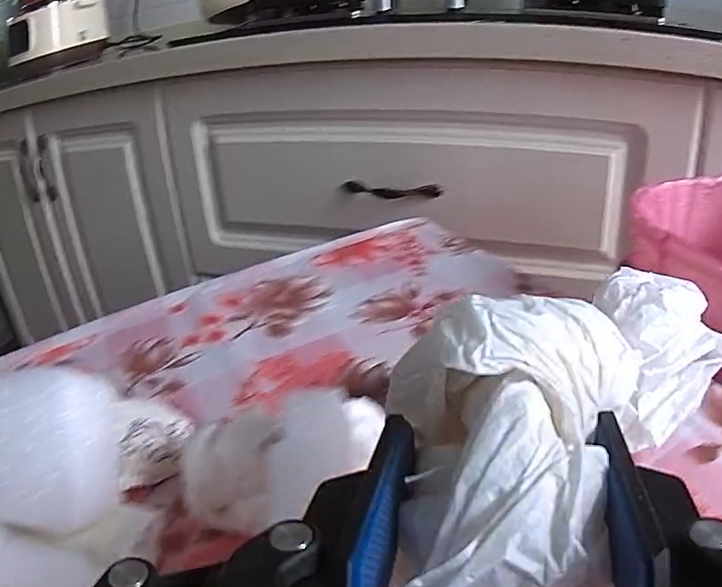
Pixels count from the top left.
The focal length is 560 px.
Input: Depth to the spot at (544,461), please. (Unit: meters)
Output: 0.093 meters
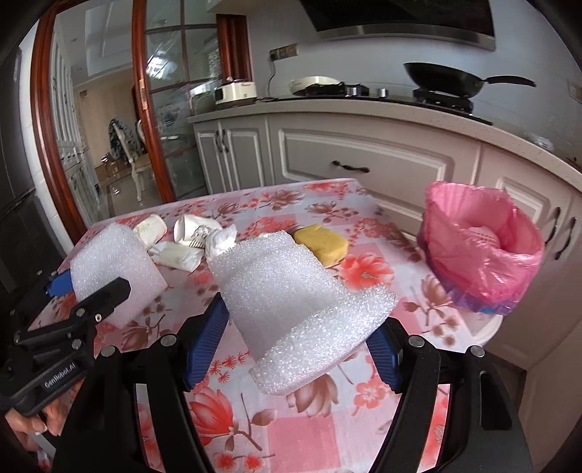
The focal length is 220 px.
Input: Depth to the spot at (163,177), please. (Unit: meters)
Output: 1.327 meters
